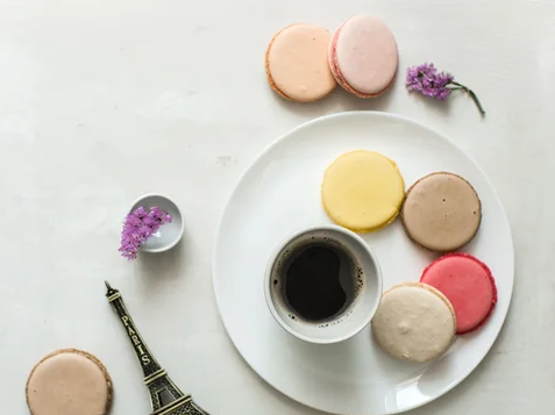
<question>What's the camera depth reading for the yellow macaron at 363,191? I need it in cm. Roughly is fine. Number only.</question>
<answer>58</answer>
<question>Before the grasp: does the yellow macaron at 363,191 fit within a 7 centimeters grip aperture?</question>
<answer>yes</answer>
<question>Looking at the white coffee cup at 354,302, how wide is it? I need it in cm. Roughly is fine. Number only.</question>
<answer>6</answer>
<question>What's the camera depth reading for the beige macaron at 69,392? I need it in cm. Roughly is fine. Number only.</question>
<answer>59</answer>
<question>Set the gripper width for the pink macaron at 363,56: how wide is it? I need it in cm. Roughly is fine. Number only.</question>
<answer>5</answer>
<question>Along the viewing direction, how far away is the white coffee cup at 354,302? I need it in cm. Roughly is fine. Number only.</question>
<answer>56</answer>
